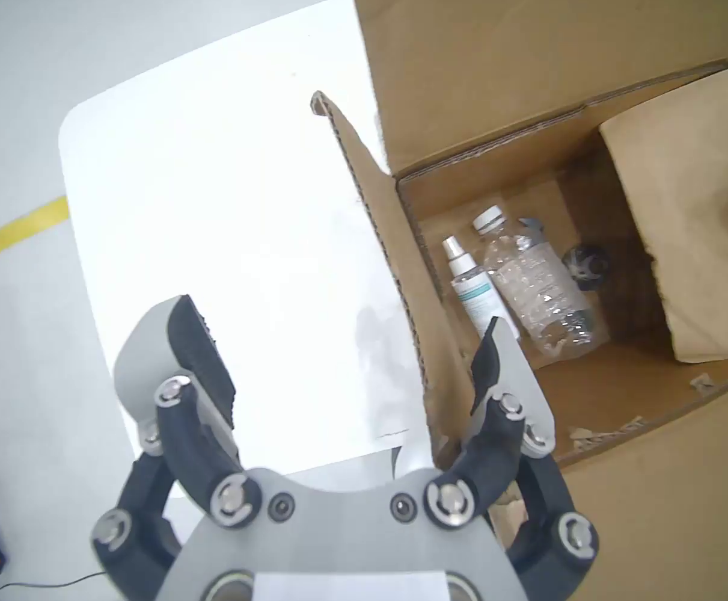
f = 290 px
Prompt: What's the camera depth reading for the point at <33, 246>?
Response: Approx. 38.2 inches

Prompt: Is it the point at <45, 471> or the point at <335, 149> that's closer to the camera?
Response: The point at <335, 149>

Prompt: 2.7 inches: is the point at <435, 11> farther than that from the camera?
Response: Yes

Prompt: what depth is the point at <62, 316> at
Response: Approx. 37.8 inches

